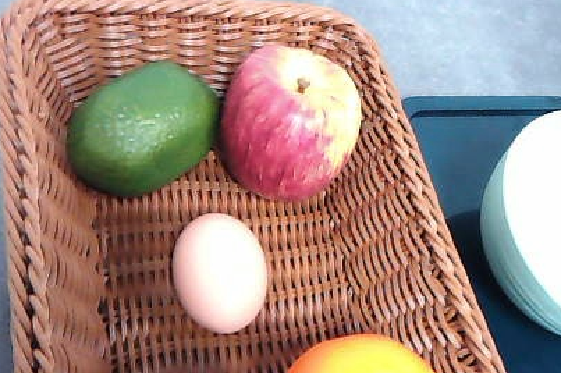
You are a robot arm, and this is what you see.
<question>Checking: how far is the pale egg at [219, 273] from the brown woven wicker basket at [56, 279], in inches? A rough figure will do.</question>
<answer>3</answer>
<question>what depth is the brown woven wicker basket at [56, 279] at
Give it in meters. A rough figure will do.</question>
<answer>0.26</answer>
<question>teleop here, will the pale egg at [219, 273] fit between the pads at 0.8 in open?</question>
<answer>no</answer>
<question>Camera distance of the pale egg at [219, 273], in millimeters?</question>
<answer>282</answer>
